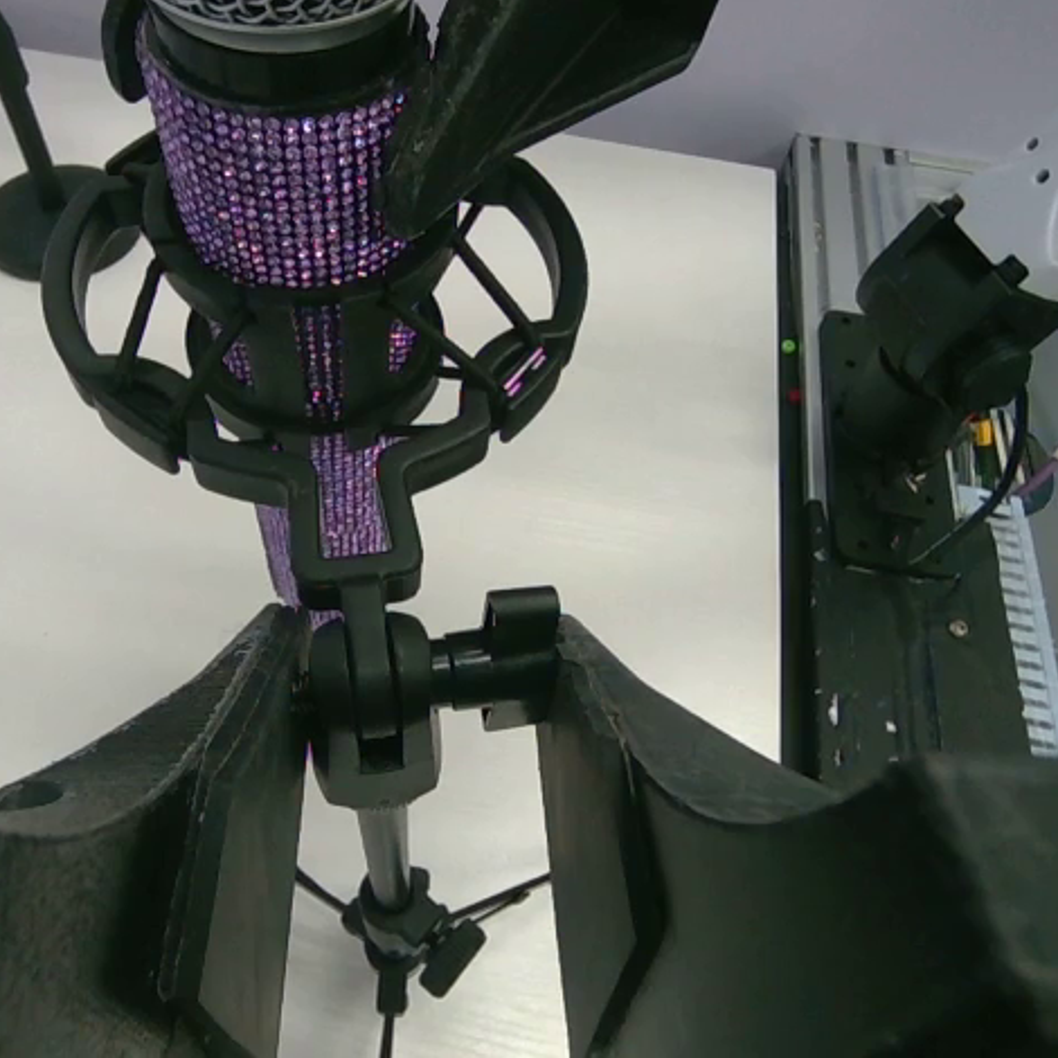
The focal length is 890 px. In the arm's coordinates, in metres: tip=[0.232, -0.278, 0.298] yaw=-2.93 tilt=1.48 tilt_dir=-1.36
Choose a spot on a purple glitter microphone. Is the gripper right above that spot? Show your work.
Purple glitter microphone: pixel (271, 77)
Spot straight below the gripper: (421, 630)
Error right in the image ≈ -0.020 m
Error up in the image ≈ 0.042 m
Image right, in the arm's axes = (cos(yaw), sin(yaw)) = (cos(-2.93), sin(-2.93)) = (-0.978, -0.210)
Image up, in the arm's axes = (-sin(yaw), cos(yaw)) = (0.210, -0.978)
Move = error right * image right + error up * image up = -0.020 * (-0.978, -0.210) + 0.042 * (0.210, -0.978) = (0.028, -0.037) m
Target = tip + move = (0.232, -0.278) + (0.028, -0.037) = (0.260, -0.315) m
Length of the move = sqrt(0.028^2 + (-0.037)^2) = 0.046 m
Lined up (within 0.02 m)? 0.046 >= 0.02, so no
